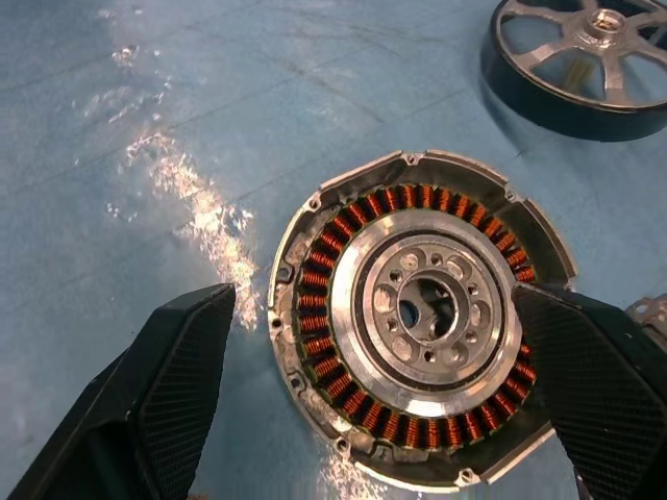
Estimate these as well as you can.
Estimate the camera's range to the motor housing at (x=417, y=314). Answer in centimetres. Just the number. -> 13.5
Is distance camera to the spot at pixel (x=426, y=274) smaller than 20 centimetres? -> yes
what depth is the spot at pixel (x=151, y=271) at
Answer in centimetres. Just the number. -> 13.6
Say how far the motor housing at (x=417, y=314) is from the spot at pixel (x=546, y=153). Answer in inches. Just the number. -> 4.4
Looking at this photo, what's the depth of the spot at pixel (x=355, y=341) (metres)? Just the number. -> 0.125
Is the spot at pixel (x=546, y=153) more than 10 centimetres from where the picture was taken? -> yes
